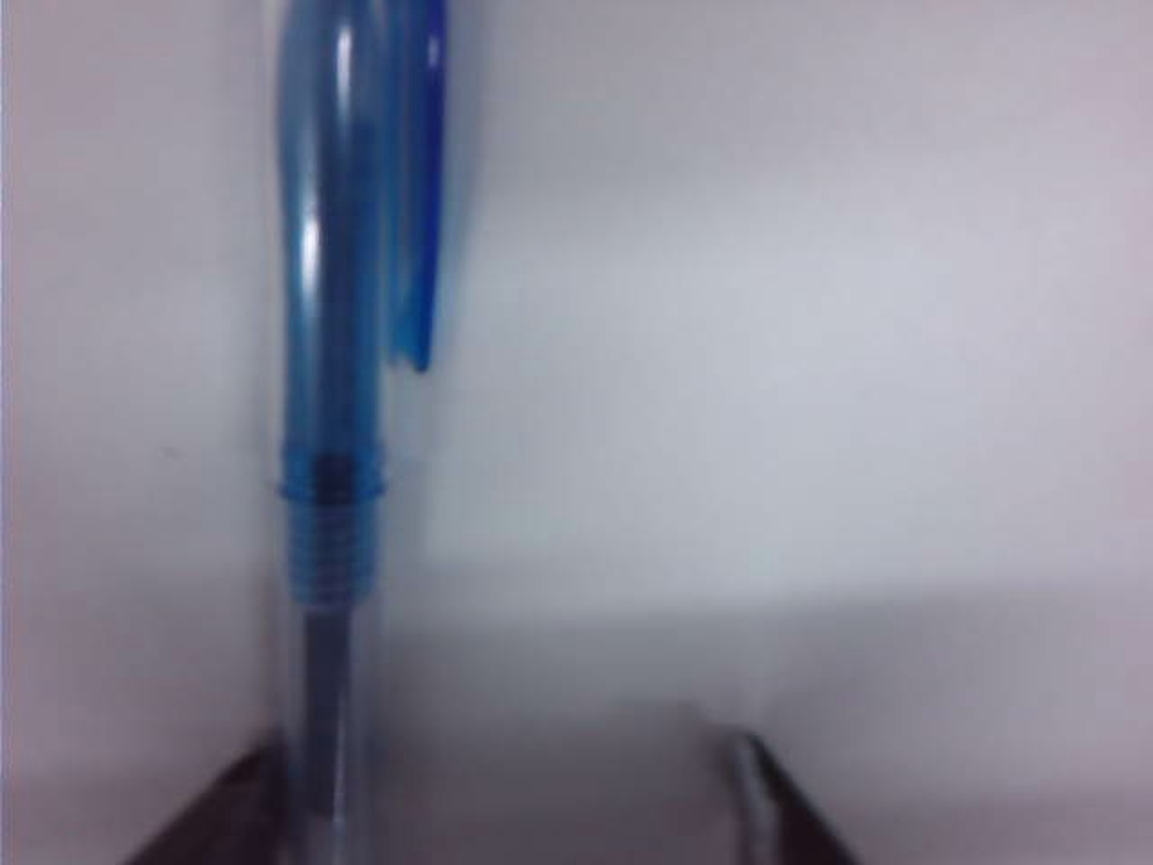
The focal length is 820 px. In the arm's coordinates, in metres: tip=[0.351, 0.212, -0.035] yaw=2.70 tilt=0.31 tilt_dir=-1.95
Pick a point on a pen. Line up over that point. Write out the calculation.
Pen: pixel (357, 62)
Where the gripper would land: (518, 708)
Gap right in the image ~ -0.013 m
Gap up in the image ~ 0.074 m
Image right, in the arm's axes = (cos(yaw), sin(yaw)) = (cos(2.70), sin(2.70)) = (-0.904, 0.427)
Image up, in the arm's axes = (-sin(yaw), cos(yaw)) = (-0.427, -0.904)
Move = gap right * image right + gap up * image up = -0.013 * (-0.904, 0.427) + 0.074 * (-0.427, -0.904) = (-0.020, -0.072) m
Target = tip + move = (0.351, 0.212) + (-0.020, -0.072) = (0.331, 0.140) m
Distance to move = sqrt((-0.020)**2 + (-0.072)**2) = 0.075 m
Lined up before moving (within 0.02 m)? 0.075 >= 0.02, so no
